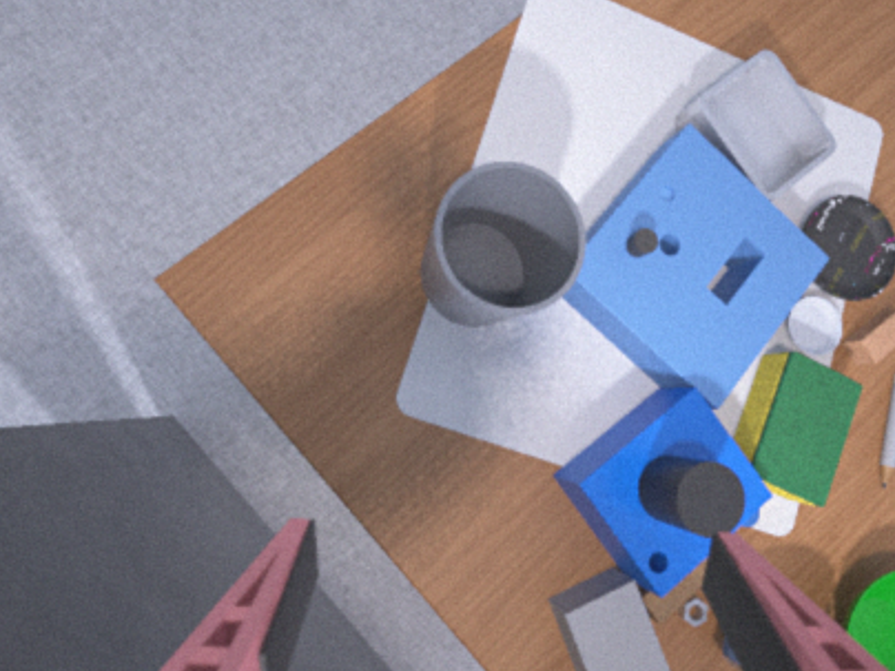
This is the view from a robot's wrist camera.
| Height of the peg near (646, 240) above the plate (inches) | 0.6 |
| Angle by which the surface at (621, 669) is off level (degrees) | 0 |
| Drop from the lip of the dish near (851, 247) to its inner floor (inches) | 0.5 |
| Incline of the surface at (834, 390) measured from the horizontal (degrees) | 0 |
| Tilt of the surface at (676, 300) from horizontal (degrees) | 0 |
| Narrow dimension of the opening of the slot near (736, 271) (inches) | 0.9 |
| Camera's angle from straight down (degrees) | 12 |
